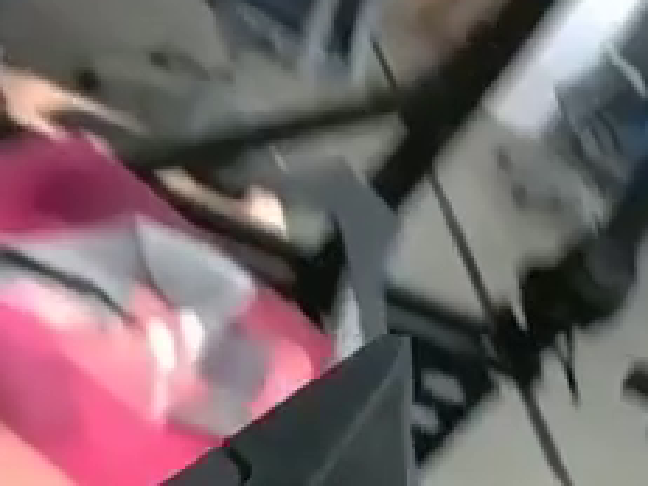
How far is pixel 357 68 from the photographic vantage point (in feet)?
8.065

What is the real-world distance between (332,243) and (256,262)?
0.073m

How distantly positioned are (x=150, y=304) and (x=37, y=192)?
0.110 m

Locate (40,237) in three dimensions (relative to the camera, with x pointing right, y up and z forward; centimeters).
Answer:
(-17.8, 0.4, 63.7)

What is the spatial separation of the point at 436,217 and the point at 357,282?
264.5 cm

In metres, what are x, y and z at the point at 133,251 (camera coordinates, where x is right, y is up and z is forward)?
(-0.124, -0.005, 0.653)

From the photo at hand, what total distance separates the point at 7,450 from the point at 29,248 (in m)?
0.125

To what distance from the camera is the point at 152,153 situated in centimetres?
72.5

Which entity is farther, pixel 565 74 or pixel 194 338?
pixel 565 74

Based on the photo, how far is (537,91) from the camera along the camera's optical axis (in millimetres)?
3983

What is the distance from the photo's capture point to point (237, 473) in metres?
0.073

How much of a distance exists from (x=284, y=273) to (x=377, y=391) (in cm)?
71.7

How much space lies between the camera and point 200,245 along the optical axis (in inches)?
25.79

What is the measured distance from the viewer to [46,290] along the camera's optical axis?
1.874 ft

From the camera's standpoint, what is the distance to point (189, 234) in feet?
2.225

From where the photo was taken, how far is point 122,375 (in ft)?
1.817

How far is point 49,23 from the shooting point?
108.40 inches

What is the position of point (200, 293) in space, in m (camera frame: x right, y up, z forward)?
(-0.078, -0.033, 0.632)

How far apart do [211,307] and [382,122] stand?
8.24 inches
